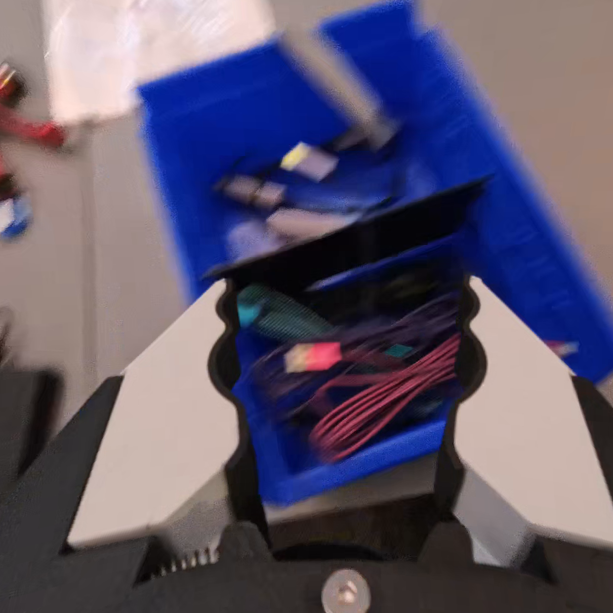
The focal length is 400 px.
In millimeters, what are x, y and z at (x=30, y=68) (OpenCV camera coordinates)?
(-295, -257, 478)

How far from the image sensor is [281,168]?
37.0 centimetres

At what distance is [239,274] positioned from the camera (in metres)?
0.262

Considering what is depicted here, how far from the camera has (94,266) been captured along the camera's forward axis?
385mm

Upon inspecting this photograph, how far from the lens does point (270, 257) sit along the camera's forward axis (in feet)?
0.844

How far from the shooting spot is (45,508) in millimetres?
67

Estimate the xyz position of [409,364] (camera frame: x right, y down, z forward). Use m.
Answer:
(0.075, 0.042, 0.274)

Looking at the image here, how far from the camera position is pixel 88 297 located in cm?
38.0

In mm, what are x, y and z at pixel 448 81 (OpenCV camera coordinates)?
(99, -155, 270)

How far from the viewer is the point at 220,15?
0.444m

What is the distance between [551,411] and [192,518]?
0.069 m

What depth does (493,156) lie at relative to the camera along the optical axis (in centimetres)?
24.1

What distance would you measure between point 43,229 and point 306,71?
29.0 cm

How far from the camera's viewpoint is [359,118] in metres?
0.302
